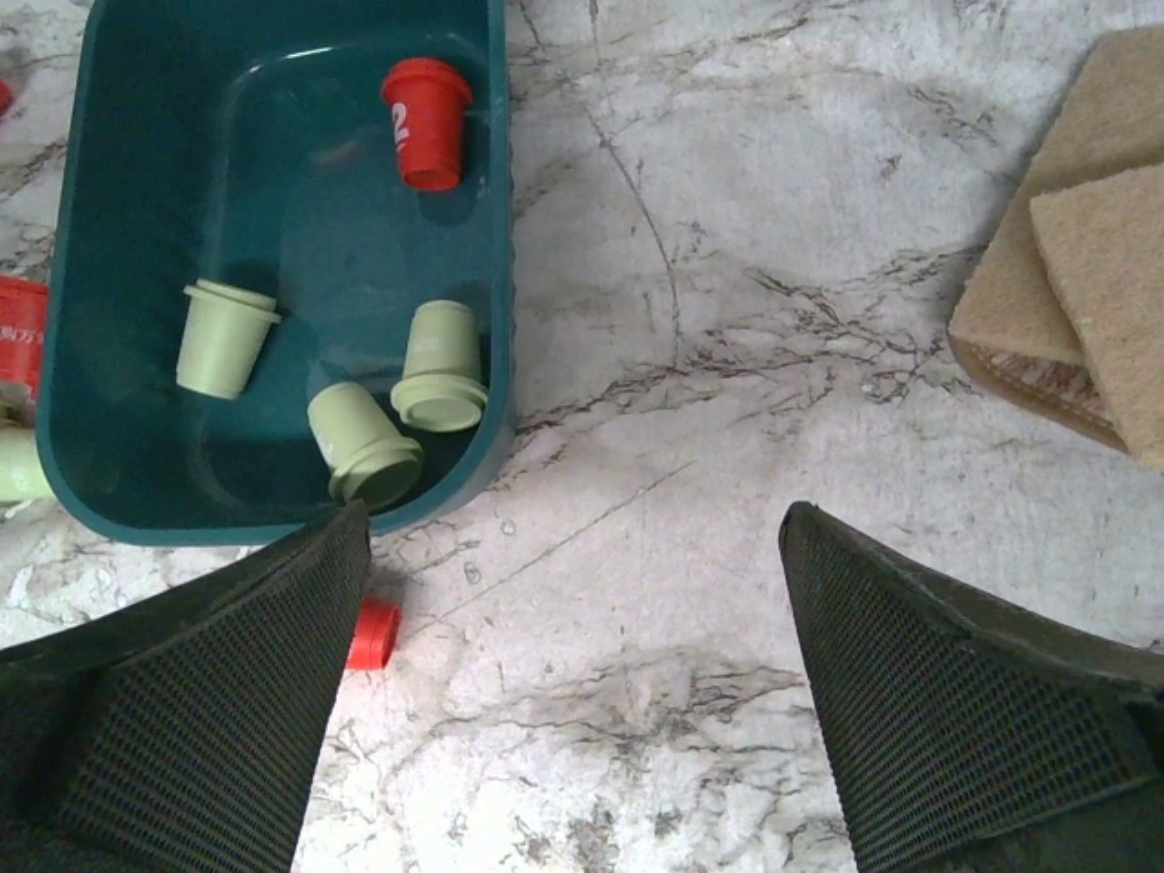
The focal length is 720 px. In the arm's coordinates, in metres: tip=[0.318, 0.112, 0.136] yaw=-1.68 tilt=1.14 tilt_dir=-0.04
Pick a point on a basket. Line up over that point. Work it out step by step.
Basket: at (495, 273)
Going straight down, the gripper lands at: (622, 573)
Gap right in the picture ~ -0.032 m
Gap up in the picture ~ 0.088 m
Picture right, in the arm's axes = (cos(yaw), sin(yaw)) = (cos(-1.68), sin(-1.68)) = (-0.109, -0.994)
Picture up, in the arm's axes = (-sin(yaw), cos(yaw)) = (0.994, -0.109)
Move = gap right * picture right + gap up * picture up = -0.032 * (-0.109, -0.994) + 0.088 * (0.994, -0.109) = (0.091, 0.022) m
New position = tip + move = (0.318, 0.112) + (0.091, 0.022) = (0.409, 0.134) m
Length of the move = sqrt(0.091**2 + 0.022**2) = 0.094 m
Lined up already (within 0.02 m)? 0.094 >= 0.02, so no
